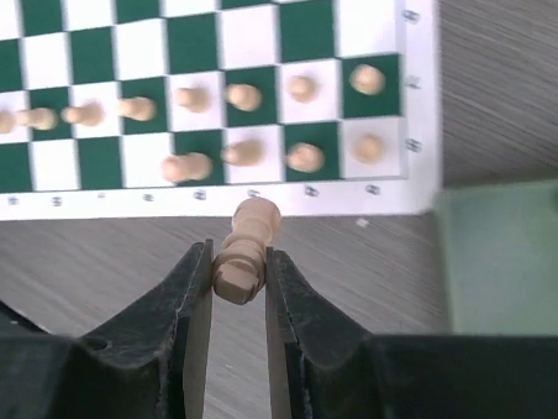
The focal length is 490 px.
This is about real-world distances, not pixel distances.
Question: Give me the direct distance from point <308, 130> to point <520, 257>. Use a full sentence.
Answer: A string stretched from point <308, 130> to point <520, 257> would measure 5.7 in.

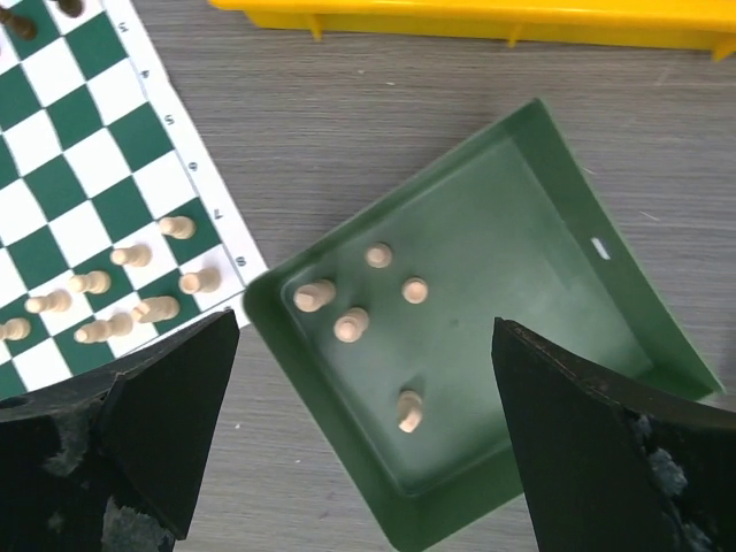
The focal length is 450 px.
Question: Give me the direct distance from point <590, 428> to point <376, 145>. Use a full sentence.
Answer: A string stretched from point <590, 428> to point <376, 145> would measure 9.8 in.

